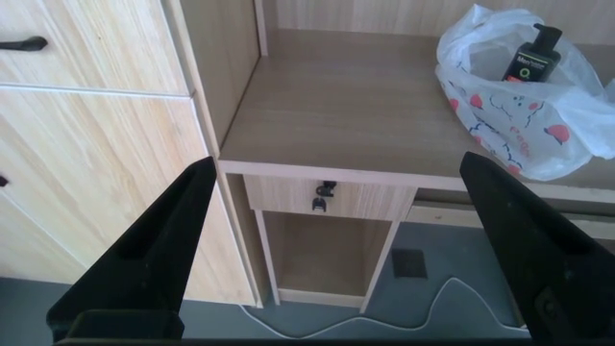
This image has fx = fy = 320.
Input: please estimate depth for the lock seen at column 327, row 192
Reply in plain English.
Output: From where the picture was taken, the lock seen at column 327, row 192 is about 19.4 inches away.
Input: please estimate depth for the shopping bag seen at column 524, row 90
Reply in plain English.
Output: From where the picture was taken, the shopping bag seen at column 524, row 90 is about 16.7 inches away.
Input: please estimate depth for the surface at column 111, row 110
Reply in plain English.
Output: From where the picture was taken, the surface at column 111, row 110 is about 16.3 inches away.
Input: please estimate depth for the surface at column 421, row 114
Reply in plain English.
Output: From where the picture was taken, the surface at column 421, row 114 is about 21.3 inches away.
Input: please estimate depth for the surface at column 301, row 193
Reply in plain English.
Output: From where the picture was taken, the surface at column 301, row 193 is about 20.3 inches away.
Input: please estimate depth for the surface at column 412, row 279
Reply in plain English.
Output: From where the picture was taken, the surface at column 412, row 279 is about 40.2 inches away.
